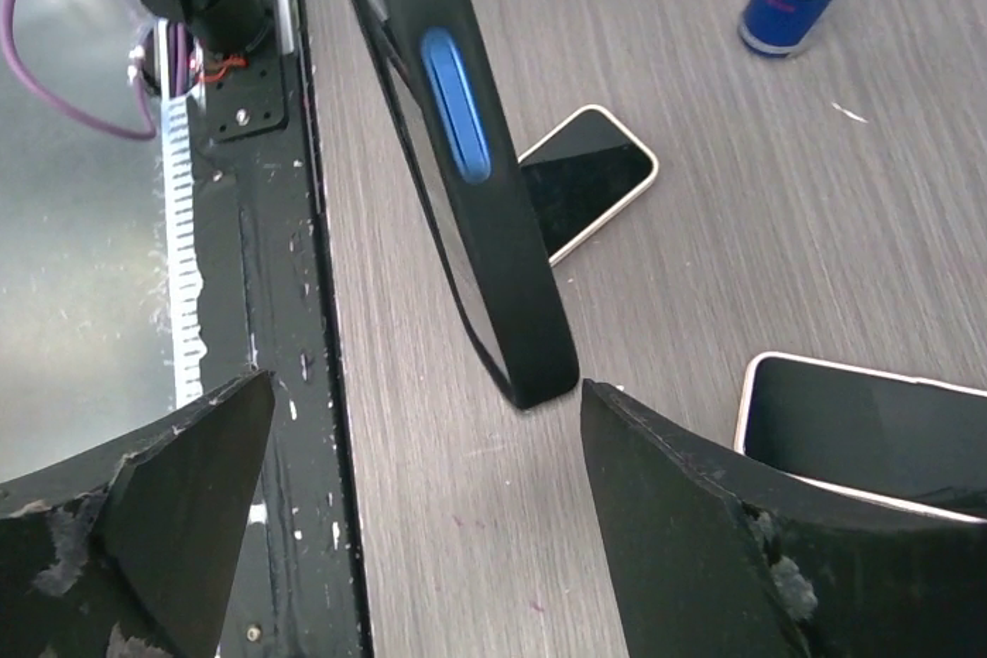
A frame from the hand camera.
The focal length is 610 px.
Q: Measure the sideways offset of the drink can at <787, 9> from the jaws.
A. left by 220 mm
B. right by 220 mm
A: B. right by 220 mm
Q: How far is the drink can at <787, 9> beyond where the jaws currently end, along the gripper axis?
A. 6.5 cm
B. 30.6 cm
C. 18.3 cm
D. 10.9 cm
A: B. 30.6 cm
